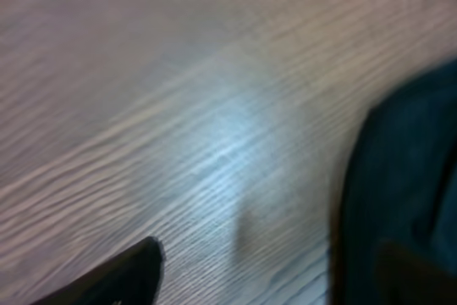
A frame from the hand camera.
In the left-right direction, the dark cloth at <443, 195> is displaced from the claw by 13.0 centimetres right.
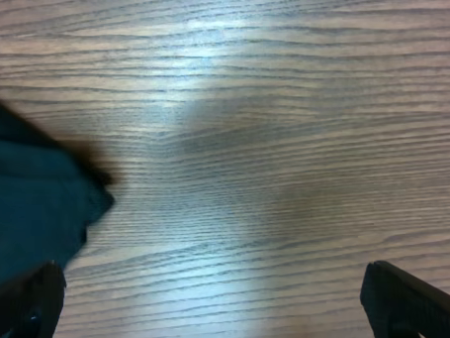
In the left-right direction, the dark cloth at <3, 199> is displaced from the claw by 16.3 centimetres left.
